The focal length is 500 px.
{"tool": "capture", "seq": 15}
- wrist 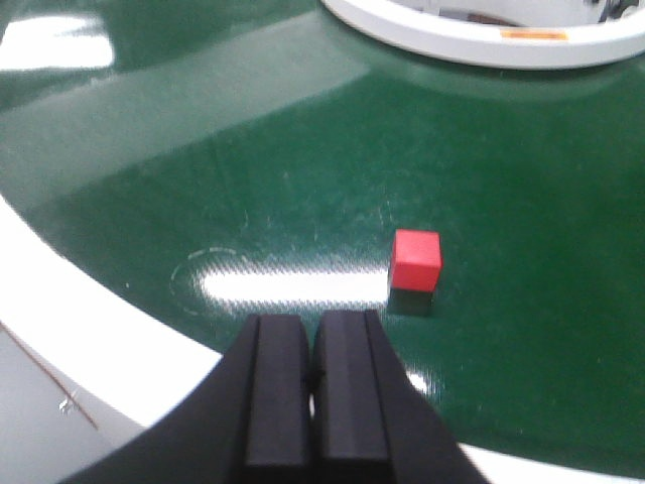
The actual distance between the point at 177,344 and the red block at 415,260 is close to 18 centimetres.
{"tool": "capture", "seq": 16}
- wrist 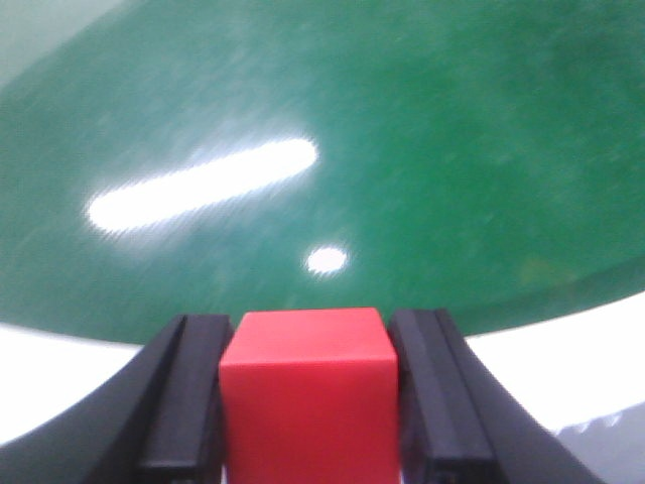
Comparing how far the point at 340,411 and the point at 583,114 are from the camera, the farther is the point at 583,114.
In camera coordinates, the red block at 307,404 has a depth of 10 centimetres.
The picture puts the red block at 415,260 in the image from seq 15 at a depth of 38 centimetres.
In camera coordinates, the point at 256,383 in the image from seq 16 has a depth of 9 centimetres.
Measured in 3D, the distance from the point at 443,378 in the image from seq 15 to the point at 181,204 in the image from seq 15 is 28 centimetres.
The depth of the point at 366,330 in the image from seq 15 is 10 centimetres.
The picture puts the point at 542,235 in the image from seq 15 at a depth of 44 centimetres.
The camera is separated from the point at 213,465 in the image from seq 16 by 8 centimetres.
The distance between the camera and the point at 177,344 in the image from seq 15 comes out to 33 centimetres.
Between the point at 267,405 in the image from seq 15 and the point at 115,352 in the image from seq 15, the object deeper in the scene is the point at 115,352 in the image from seq 15.
